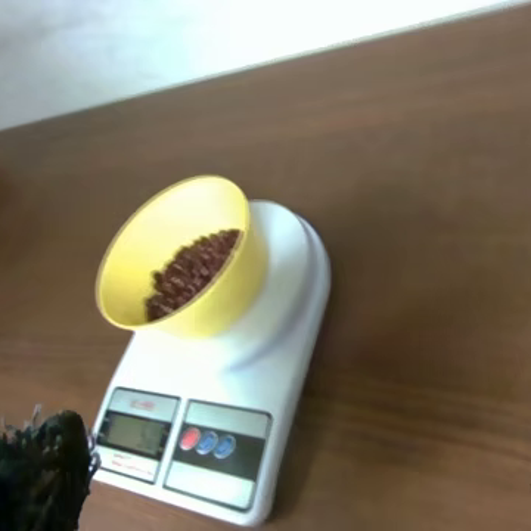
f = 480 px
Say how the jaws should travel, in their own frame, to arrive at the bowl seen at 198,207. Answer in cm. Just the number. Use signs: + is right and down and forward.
(-9.3, 3.8, 26.9)
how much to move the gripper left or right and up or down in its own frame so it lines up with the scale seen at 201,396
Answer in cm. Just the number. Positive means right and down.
(-8.0, 13.9)
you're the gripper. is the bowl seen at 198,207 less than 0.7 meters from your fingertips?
Yes.
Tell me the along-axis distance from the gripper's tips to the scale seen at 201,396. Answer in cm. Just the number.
17.8
